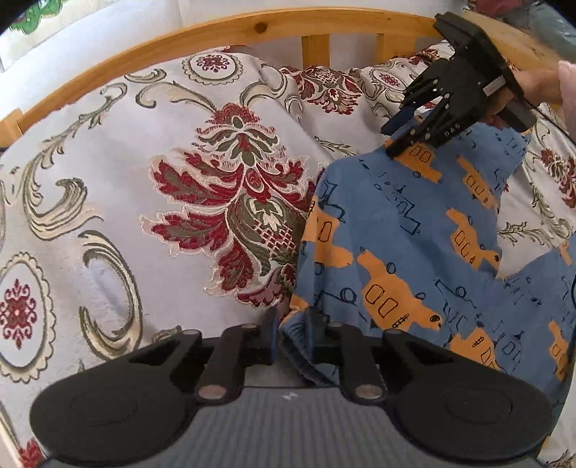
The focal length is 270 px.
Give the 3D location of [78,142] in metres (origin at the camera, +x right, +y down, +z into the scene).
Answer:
(-0.158, -0.076, 0.142)

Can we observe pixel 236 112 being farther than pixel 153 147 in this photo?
Yes

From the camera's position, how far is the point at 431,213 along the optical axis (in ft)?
0.813

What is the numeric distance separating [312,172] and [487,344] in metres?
0.217

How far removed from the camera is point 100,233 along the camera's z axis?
126mm

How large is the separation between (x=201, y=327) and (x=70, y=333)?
0.236 feet

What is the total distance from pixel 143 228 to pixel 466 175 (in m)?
0.344

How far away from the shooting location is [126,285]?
0.120 m

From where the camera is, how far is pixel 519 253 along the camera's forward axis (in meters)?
0.242

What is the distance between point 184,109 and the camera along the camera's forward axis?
0.612 feet

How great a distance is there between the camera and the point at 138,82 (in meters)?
0.183

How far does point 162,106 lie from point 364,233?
200 millimetres

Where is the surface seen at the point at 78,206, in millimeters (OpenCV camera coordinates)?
(-132, -24, 127)

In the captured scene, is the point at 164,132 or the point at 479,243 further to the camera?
the point at 479,243

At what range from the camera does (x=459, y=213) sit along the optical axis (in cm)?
25.2

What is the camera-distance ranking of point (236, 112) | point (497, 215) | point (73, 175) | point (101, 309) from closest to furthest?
point (101, 309) → point (73, 175) → point (236, 112) → point (497, 215)

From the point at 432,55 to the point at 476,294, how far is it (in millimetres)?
491

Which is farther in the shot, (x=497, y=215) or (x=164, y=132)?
(x=497, y=215)

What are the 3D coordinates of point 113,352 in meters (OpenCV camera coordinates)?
(-0.084, 0.052, 0.099)

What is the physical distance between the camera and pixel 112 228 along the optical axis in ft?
0.427

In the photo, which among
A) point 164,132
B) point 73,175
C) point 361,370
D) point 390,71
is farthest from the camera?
point 390,71

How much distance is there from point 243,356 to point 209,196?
0.115m

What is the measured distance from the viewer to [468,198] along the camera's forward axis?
0.262 meters
